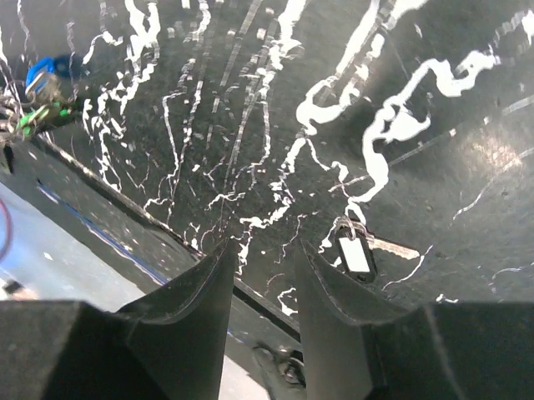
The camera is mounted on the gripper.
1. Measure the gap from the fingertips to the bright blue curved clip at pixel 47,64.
9.7 inches
